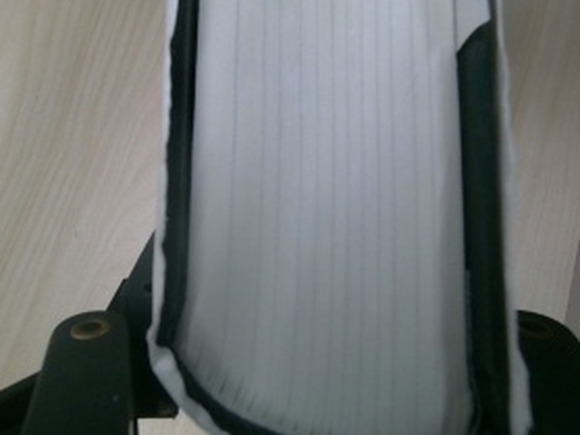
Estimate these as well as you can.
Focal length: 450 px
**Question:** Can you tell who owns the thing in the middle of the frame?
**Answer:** No, the photo doesn't show who owns it.

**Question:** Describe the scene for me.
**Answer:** A thick white object with dark edging, which looks like a book seen page-edge on, fills the middle of the view. Black gripper parts show at the lower left and lower right. Behind it all is a pale wood-grain surface.

**Question:** Check whether the distance from the camera to the surface at [92, 146] exceeds 0.6 metres.
**Answer:** no

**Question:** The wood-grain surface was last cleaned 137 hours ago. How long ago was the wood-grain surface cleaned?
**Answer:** It was last cleaned 137 hours ago.

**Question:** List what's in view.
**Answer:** Thick white book-like object, black gripper parts, wood-grain surface

**Question:** What's the range from the camera to the white page block at [329, 213]?
**Answer:** 0.067 metres

**Question:** Compute the norm of the vector from the white page block at [329, 213] to the surface at [254, 167].
**Answer:** 0.013 metres

